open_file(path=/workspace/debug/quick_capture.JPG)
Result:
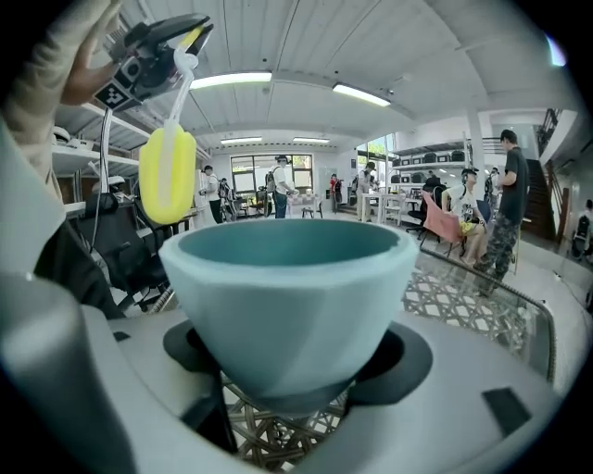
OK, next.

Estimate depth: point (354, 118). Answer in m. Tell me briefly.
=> Around 2.89 meters.
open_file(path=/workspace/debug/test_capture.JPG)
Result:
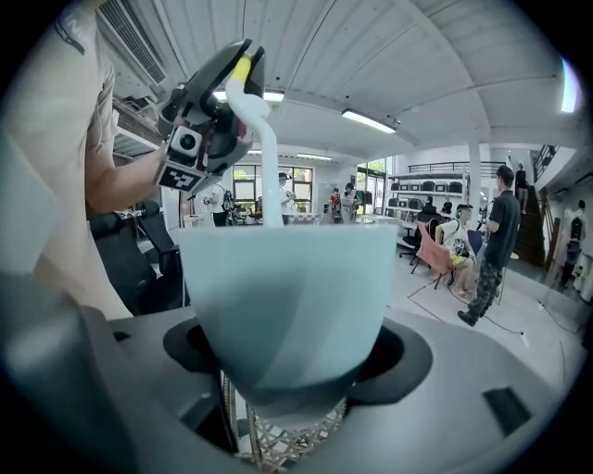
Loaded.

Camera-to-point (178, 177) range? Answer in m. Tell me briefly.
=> 0.13 meters from the camera.
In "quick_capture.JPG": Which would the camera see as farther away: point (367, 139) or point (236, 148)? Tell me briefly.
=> Point (236, 148), I'd say.
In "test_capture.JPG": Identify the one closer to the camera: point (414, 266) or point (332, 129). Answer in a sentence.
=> Pretty sure it's point (414, 266).
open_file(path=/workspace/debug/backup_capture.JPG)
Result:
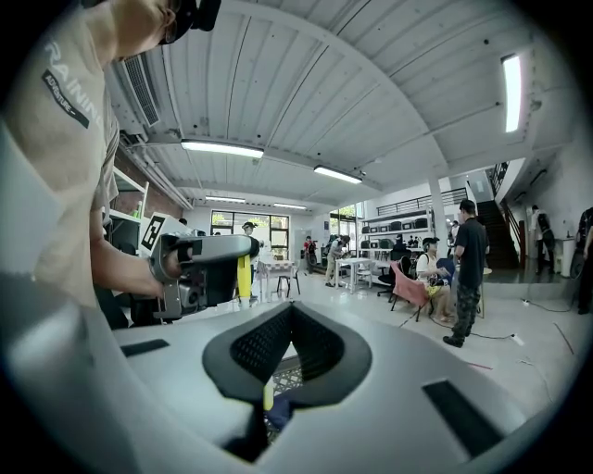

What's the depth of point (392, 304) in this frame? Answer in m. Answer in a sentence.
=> That's 2.16 meters.
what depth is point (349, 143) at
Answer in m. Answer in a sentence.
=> The camera is 2.07 meters from point (349, 143).
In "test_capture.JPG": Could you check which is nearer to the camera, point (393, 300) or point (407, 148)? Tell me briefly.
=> Should be point (393, 300).
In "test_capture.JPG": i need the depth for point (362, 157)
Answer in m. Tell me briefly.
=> Looks like 4.26 meters.
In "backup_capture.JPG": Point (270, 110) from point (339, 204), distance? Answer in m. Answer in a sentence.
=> I get 4.02 meters.
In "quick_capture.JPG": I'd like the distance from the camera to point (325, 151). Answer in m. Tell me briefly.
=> 4.87 meters from the camera.
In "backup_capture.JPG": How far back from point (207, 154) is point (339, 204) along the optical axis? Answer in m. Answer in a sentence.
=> Depth difference is 2.66 meters.
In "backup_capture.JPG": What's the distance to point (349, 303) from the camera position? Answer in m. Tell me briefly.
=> Depth: 2.45 meters.
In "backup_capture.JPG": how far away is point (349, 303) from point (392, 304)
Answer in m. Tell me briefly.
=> approx 0.83 meters
